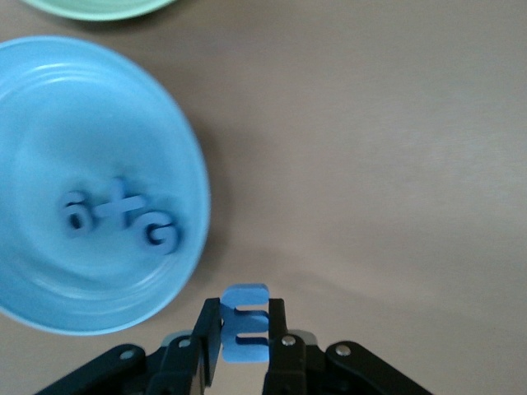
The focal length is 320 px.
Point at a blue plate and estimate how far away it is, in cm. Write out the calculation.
Location: (104, 199)
Edges: (104, 48), (104, 332)
Apparent span = 332 - 48 = 284 px
Real span ≈ 18.9 cm
Depth = focal length · real span / apparent span = 320 · 18.9 / 284 = 21.3 cm
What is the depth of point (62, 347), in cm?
25.9
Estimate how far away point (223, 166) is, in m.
0.222
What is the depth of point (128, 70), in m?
0.197
